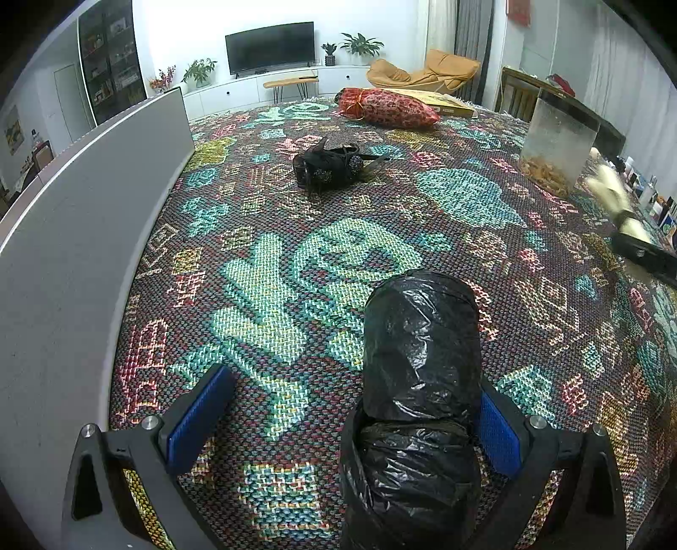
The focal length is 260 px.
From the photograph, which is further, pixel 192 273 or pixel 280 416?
pixel 192 273

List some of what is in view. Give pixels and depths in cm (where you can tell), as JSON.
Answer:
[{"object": "yellow flat box", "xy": [448, 105], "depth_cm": 35.0}, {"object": "clear container", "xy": [556, 140]}, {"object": "red patterned pouch", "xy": [387, 108], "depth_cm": 26.9}, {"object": "black plastic bag roll", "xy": [418, 372], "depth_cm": 8.1}, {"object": "grey panel", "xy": [71, 236]}]

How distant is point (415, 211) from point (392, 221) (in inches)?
0.92

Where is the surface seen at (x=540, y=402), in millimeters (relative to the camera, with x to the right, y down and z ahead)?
(103, 58, 97)

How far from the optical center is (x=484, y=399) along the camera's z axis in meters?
0.083

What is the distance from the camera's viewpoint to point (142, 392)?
101 millimetres

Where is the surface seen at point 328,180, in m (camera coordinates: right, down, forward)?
(-0.010, -0.084, 0.185)

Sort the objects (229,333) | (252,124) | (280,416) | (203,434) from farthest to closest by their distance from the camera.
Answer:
(252,124) → (229,333) → (280,416) → (203,434)

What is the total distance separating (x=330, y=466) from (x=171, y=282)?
14.2 cm

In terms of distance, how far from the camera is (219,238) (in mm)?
166

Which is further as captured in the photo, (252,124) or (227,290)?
(252,124)

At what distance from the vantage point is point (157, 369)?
110 mm

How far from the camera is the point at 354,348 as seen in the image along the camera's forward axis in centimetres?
12.1

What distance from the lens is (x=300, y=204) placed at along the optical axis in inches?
7.34

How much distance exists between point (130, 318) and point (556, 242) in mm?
332

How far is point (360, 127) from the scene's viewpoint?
0.294 metres

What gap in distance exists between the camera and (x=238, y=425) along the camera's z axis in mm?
97

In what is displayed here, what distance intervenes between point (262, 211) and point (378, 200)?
8.8 centimetres
